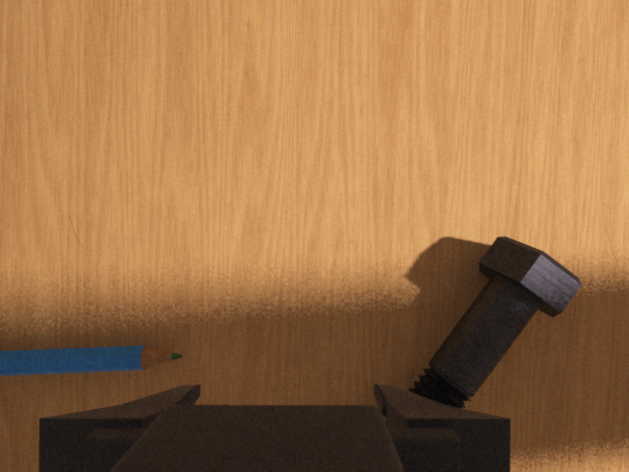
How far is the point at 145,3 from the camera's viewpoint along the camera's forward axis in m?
0.158

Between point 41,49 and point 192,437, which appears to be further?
point 41,49

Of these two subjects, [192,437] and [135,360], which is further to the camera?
[135,360]

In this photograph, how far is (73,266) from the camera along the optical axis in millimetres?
161

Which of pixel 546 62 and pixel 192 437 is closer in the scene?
pixel 192 437

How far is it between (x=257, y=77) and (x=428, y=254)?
0.328 feet

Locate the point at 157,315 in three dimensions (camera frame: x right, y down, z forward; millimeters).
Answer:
(-64, 32, 163)

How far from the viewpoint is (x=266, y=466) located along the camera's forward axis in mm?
67

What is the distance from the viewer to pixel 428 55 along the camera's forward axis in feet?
0.535

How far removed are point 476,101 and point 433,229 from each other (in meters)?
0.055

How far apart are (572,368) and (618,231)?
0.061 metres

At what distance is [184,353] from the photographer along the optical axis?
16.4 centimetres

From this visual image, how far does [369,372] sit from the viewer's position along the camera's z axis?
167 mm

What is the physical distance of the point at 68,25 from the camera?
15.7 centimetres

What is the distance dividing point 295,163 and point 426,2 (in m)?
0.084

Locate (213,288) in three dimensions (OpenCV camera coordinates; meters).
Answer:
(-0.041, 0.021, 0.163)

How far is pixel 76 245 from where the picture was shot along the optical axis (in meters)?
0.161
